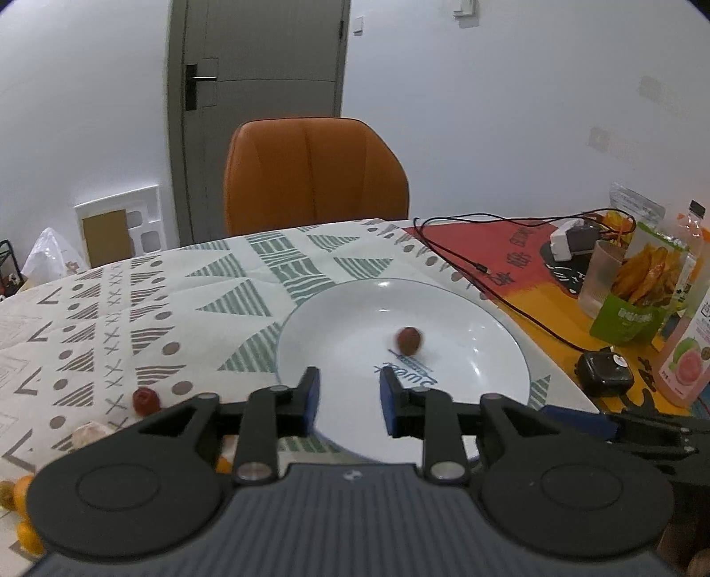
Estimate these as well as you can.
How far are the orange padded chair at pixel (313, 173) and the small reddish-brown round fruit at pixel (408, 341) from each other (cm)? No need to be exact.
It comes to 60 centimetres.
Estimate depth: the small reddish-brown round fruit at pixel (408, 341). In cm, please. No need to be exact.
Estimated at 28 centimetres.
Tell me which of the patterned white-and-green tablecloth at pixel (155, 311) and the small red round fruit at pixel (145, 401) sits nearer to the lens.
The small red round fruit is closest.
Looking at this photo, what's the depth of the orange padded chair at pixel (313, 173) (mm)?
The camera is 756 millimetres from the orange padded chair at pixel (313, 173).
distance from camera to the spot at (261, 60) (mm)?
Approximately 1229 millimetres.
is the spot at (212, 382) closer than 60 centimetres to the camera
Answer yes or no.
yes
